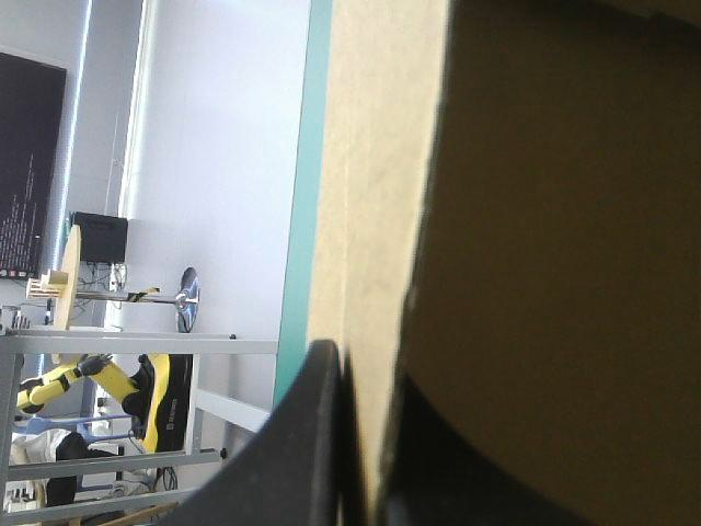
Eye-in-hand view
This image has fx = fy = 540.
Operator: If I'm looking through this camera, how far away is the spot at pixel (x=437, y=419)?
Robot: It's 8.3 centimeters away.
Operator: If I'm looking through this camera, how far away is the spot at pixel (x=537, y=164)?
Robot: It's 12.3 centimeters away.
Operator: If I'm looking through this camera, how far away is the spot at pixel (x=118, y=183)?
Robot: It's 365.4 centimeters away.
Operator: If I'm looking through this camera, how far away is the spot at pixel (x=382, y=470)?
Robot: It's 7.0 centimeters away.
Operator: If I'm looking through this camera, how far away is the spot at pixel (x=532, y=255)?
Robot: It's 12.1 centimeters away.
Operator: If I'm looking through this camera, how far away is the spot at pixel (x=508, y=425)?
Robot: It's 11.8 centimeters away.
